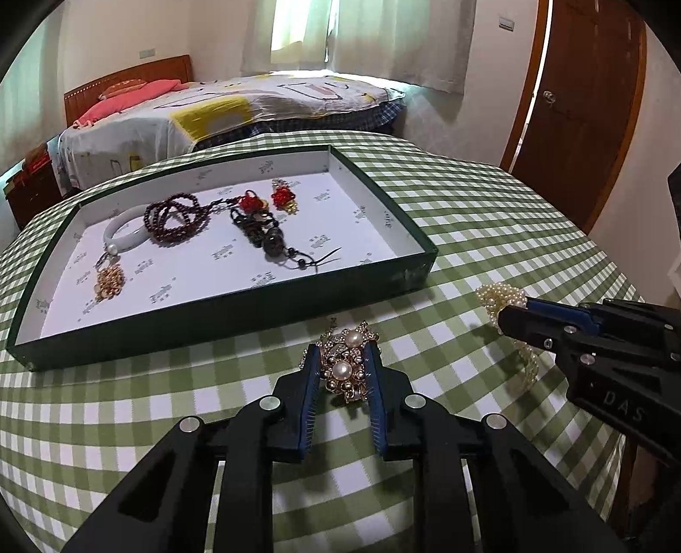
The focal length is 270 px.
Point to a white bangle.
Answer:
[122,233]

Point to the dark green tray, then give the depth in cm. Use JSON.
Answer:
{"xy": [234, 307], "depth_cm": 12.9}

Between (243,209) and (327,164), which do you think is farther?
(327,164)

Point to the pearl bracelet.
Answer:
(495, 296)

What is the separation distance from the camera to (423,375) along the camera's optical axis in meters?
0.139

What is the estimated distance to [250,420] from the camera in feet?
0.219

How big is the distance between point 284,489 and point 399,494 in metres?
0.053

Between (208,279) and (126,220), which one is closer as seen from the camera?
(208,279)

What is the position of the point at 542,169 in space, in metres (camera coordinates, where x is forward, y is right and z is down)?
(1.122, 1.166, -0.634)

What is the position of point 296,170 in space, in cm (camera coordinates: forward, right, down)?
(29.7, -5.3, -12.7)

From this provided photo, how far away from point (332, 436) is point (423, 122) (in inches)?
69.49

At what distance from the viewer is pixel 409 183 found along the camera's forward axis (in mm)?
321

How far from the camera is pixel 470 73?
42.72 inches

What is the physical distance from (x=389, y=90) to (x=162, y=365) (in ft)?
5.369

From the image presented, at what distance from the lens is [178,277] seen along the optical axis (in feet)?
0.566

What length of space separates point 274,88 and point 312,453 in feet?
3.468

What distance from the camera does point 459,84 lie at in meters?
1.141

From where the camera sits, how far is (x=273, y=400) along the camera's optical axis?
7.7 centimetres

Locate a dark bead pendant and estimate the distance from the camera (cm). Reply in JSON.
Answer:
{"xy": [270, 240], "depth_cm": 18.9}

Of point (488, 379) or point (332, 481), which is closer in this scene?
point (332, 481)

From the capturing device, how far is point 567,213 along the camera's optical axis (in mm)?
1083
